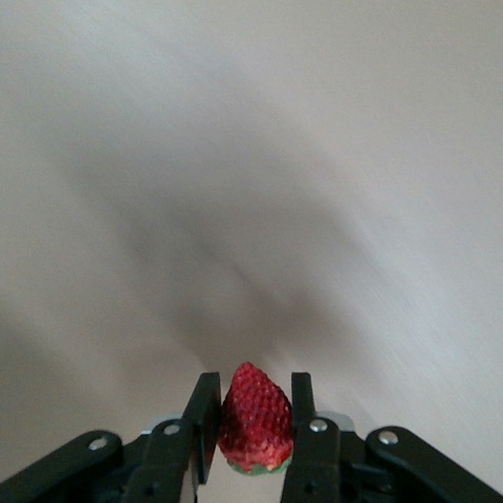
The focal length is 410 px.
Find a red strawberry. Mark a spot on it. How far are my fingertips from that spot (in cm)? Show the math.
Where the fingertips would meet: pixel (255, 400), depth ≈ 16.4 cm
Red strawberry: pixel (255, 442), depth ≈ 13.0 cm
Ahead = object depth − fingertip depth = 13.0 − 16.4 = -3.4 cm
Right of the fingertips ≈ 0.2 cm
Down from the fingertips ≈ 0.1 cm
Straight-line distance = √(ahead² + right² + down²) = √((-3.4)² + 0.2² + 0.1²) = 3.4 cm
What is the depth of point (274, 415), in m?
0.137
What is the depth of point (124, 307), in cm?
20.0
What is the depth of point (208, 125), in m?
0.196
